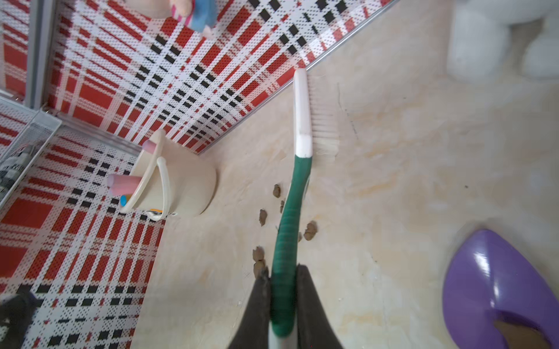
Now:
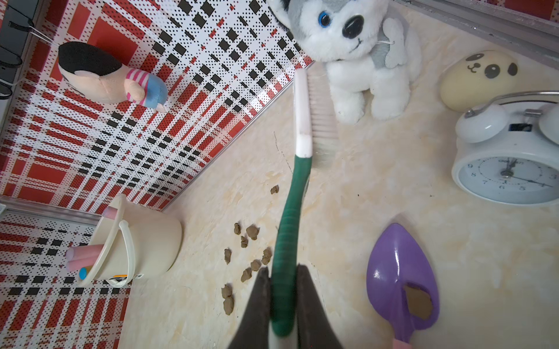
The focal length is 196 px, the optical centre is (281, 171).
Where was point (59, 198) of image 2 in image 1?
[107, 123]
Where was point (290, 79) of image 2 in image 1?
[368, 15]
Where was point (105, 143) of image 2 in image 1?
[148, 72]
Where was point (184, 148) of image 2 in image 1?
[227, 91]
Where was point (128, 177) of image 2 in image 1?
[169, 114]
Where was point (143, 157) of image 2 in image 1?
[185, 94]
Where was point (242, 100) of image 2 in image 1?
[300, 39]
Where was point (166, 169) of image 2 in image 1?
[206, 112]
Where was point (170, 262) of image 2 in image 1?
[202, 207]
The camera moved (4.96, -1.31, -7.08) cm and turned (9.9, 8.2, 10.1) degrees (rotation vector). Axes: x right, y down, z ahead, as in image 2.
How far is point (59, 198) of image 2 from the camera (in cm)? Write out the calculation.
Same point in image 1: (107, 123)
Lens distortion: small
Corrected for the turn = (107, 123) rotated by (-9.9, -8.2, -10.1) degrees = (49, 191)
Disparity in x = 49 - 59 = -10 px
Pixels from centre = 49 - 281 = -232 px
Depth = (focal length * move right - pixels from centre * move ahead) / disparity = (196 * 4.96 - (-232) * (-7.08)) / (-10) = (972.16 - 1642.56) / (-10) = -670.4 / (-10) = 67.0 cm
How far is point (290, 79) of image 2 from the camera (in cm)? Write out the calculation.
Same point in image 1: (368, 15)
Lens distortion: small, but non-square pixels can throw off triangulation
Estimated depth: about 59.4 cm
